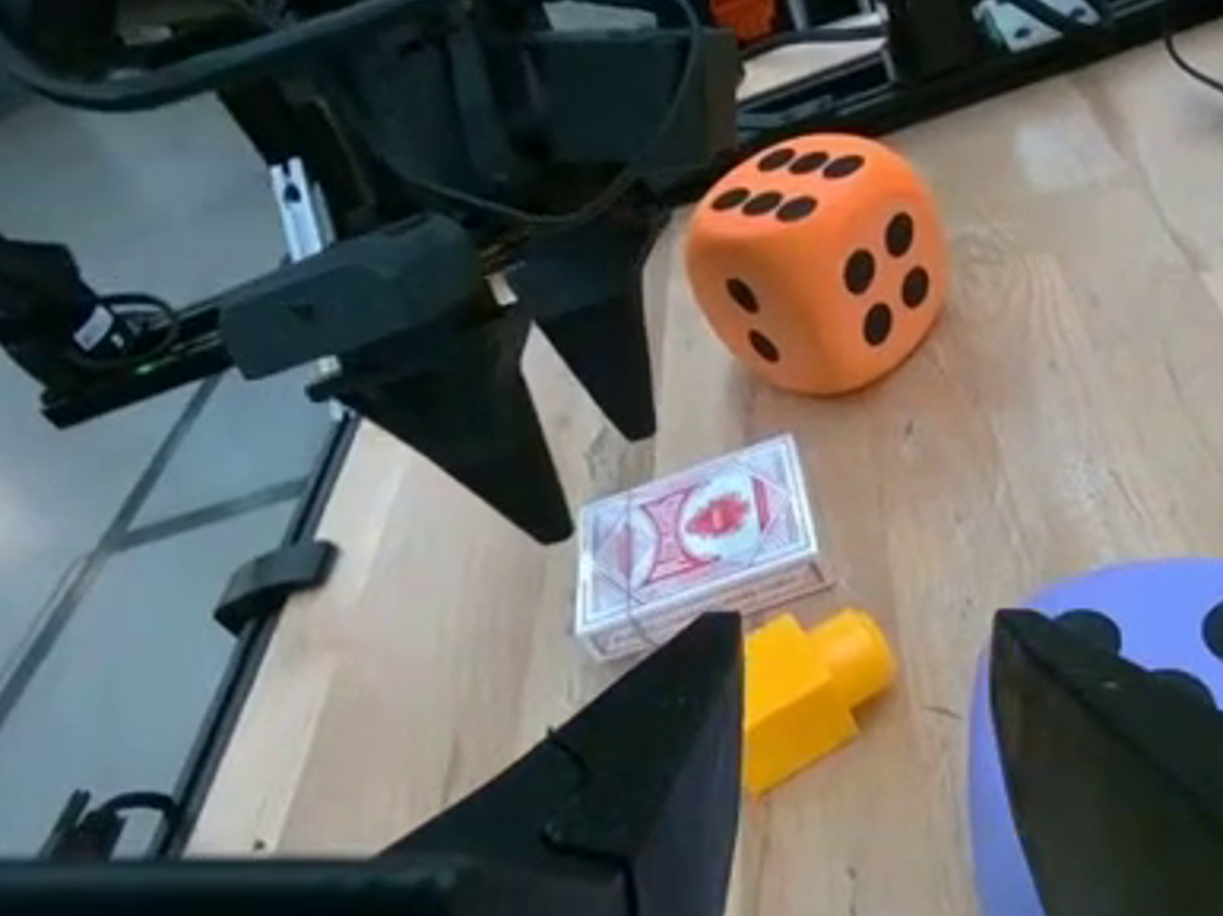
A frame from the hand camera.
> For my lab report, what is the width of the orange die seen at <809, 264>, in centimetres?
A gripper closing on the orange die seen at <809, 264> needs an opening of about 10.2 cm.
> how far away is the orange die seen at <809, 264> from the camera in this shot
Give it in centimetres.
The distance from the camera to the orange die seen at <809, 264> is 38.3 cm.
